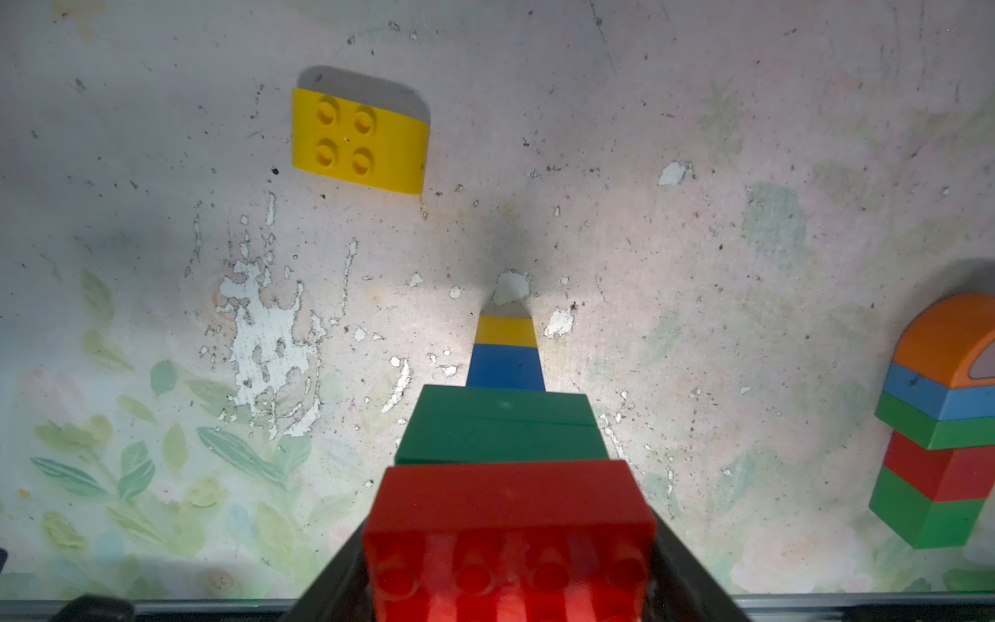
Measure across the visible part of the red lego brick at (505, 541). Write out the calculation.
Physical size ≈ 5.4 cm
Endpoints: (363, 541), (651, 541)
Size in the image = 651 - 363 = 288 px
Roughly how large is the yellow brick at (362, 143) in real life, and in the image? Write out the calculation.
Physical size ≈ 6.2 cm
Endpoints: (292, 127), (425, 158)
Size in the image = sqrt((425 - 292)^2 + (158 - 127)^2) = 137 px
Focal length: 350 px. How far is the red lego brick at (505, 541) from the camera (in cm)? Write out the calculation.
Distance from the camera = focal length * physical size / size in the image = 350 * 5.4 / 288 = 6.6 cm
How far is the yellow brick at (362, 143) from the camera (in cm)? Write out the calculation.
Distance from the camera = focal length * physical size / size in the image = 350 * 6.2 / 137 = 15.8 cm
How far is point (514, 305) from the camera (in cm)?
20.8
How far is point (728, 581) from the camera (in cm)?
28.1
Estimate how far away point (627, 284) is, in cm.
20.4
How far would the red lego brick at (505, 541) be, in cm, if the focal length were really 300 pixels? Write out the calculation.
Distance from the camera = focal length * physical size / size in the image = 300 * 5.4 / 288 = 5.6 cm
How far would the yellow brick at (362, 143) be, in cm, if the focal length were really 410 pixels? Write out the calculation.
Distance from the camera = focal length * physical size / size in the image = 410 * 6.2 / 137 = 18.6 cm
